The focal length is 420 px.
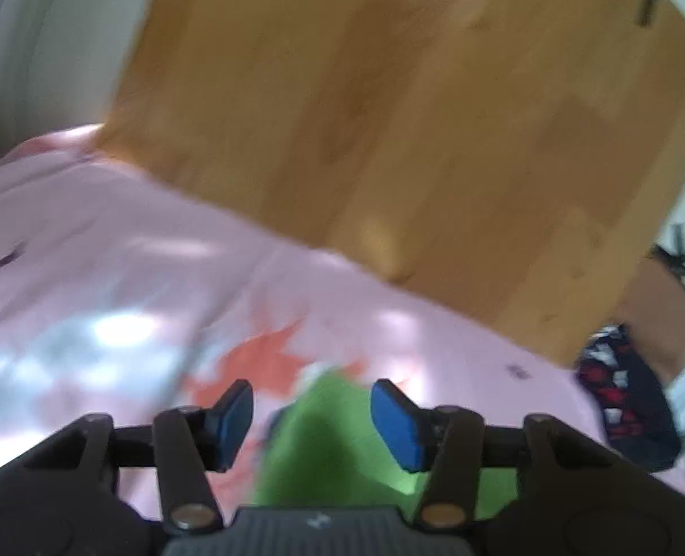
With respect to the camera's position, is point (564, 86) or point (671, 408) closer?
point (564, 86)

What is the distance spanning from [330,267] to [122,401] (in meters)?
0.320

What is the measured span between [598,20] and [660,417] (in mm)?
549

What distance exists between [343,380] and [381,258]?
12.63 inches

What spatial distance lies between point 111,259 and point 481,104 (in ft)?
1.402

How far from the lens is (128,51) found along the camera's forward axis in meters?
0.410

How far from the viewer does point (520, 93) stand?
44.5cm

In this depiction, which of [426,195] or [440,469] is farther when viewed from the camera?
[426,195]

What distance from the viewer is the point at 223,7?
39.5 cm

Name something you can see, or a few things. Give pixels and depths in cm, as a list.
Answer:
- pink patterned sheet (79, 264): 28.3 cm
- small green garment (330, 439): 21.4 cm
- wooden board (393, 100): 45.9 cm

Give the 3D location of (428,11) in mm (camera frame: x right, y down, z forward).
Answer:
(101, -301, 404)

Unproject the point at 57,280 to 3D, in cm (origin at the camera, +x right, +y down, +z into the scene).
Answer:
(-20.4, 0.1, 25.6)

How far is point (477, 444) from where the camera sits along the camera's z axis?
7.9 centimetres

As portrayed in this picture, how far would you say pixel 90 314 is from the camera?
0.821ft

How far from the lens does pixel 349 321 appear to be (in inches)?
16.51

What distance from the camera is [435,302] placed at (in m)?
0.571

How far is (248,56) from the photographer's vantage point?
1.405 feet

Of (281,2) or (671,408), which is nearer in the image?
(281,2)
